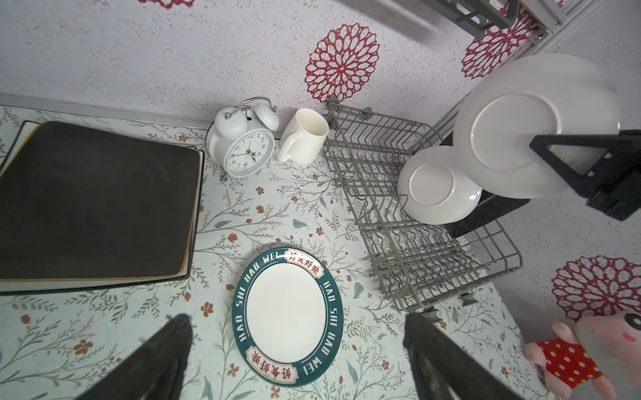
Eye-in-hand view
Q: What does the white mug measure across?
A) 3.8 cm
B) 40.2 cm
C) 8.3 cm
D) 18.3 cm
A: C) 8.3 cm
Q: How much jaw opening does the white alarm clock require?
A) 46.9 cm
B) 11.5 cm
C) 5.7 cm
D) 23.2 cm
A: B) 11.5 cm
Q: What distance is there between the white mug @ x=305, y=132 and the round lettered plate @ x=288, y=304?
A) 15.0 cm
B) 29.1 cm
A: B) 29.1 cm
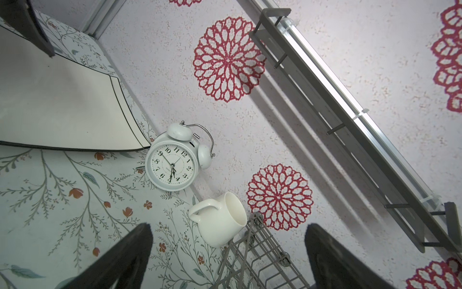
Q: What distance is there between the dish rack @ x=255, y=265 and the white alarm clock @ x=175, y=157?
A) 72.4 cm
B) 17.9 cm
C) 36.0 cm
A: C) 36.0 cm
